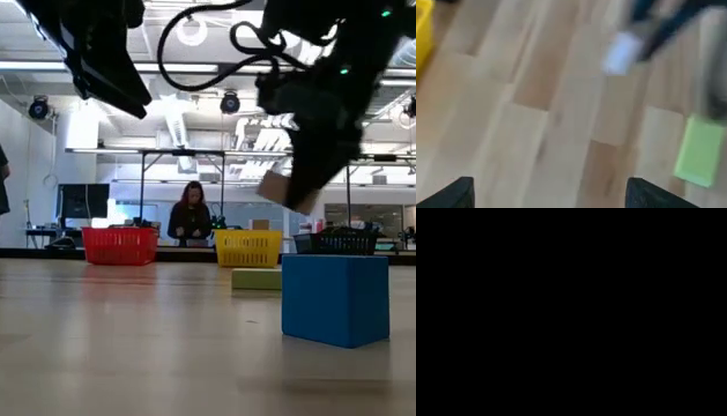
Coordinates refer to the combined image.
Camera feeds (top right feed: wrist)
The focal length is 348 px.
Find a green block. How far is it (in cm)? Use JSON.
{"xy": [701, 149], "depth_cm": 29.9}
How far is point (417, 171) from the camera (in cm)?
31.7
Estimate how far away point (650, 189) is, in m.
0.097
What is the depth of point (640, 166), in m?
0.309
